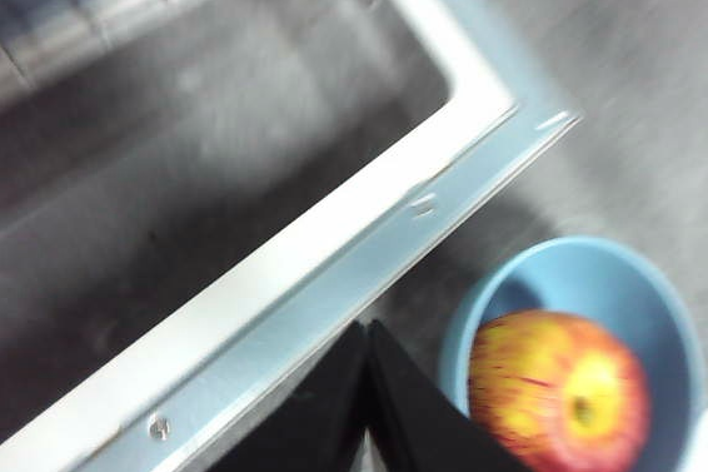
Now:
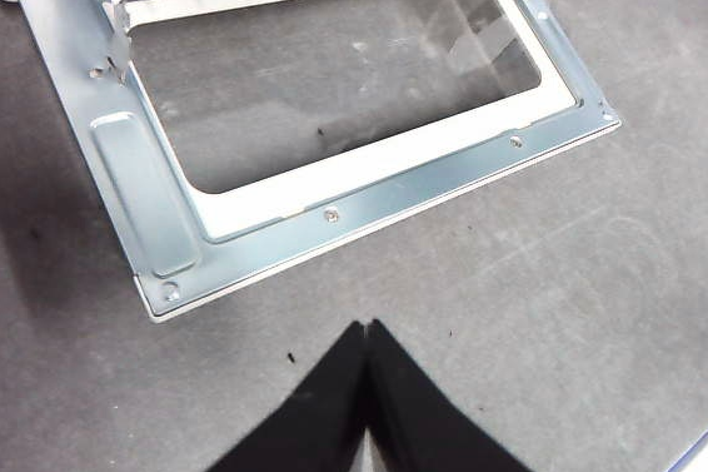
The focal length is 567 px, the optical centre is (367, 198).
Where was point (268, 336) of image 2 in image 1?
out of view
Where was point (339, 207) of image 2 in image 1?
[169, 410]
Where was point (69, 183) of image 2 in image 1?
out of view
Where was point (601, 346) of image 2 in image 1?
hidden
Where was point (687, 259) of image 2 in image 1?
[651, 247]
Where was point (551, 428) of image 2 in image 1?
out of view
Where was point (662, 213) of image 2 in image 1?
[620, 195]
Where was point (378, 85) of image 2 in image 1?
[228, 135]
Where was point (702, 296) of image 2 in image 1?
[668, 288]
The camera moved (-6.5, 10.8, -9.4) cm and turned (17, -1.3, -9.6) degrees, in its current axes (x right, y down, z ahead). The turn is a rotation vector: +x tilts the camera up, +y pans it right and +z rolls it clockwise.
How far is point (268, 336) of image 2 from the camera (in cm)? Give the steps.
In image 1: out of view, so can't triangulate
Estimated depth ≈ 26.9 cm
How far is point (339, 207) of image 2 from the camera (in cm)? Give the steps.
In image 1: (169, 410)
Lens distortion: small
With the camera's turn undone = (169, 410) rotated by (-17, 1.3, 9.6) degrees = (99, 584)
Disparity in y = 584 - 207 = 377 px
Pixels from centre = 584 - 198 = 386 px
Depth = (focal length * move down - pixels from centre * move ahead) / disparity = (567 * 10.8 - 386 * (-9.4)) / 377 = (6123.6 - (-3628.4)) / 377 = 9752 / 377 = 25.9 cm
